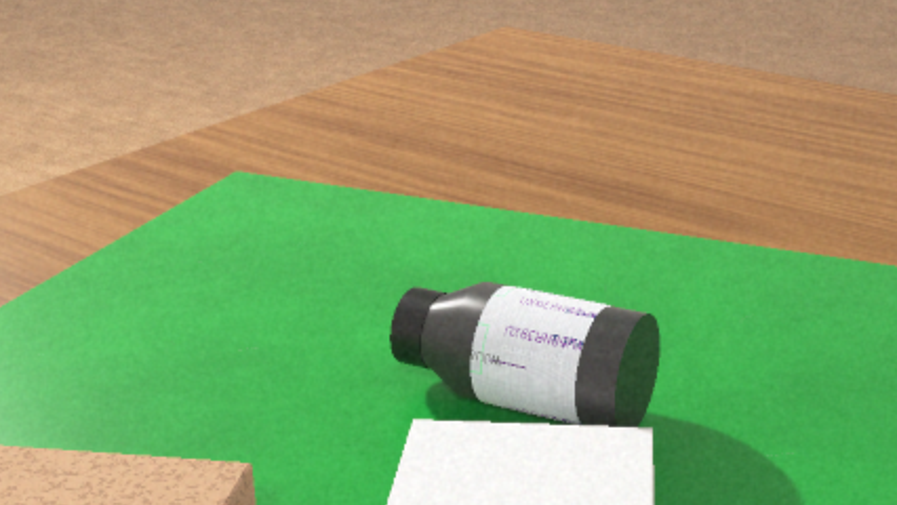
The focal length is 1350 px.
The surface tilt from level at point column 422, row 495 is 0 degrees.
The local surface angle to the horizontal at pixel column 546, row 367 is 71 degrees.
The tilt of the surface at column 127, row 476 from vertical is 90 degrees.
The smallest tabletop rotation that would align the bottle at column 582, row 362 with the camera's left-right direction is 29 degrees.
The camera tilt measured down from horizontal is 24 degrees.
